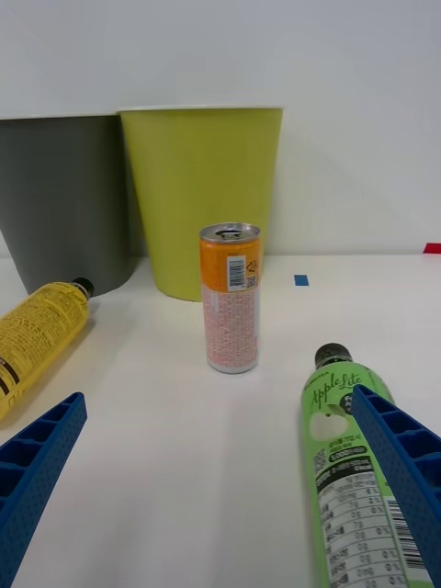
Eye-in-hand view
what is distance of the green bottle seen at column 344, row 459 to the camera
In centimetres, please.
19 centimetres
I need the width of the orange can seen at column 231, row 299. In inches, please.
2 inches
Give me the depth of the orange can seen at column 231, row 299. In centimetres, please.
30 centimetres
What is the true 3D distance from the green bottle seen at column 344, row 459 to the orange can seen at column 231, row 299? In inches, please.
6 inches
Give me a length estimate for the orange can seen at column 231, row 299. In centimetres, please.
14 centimetres
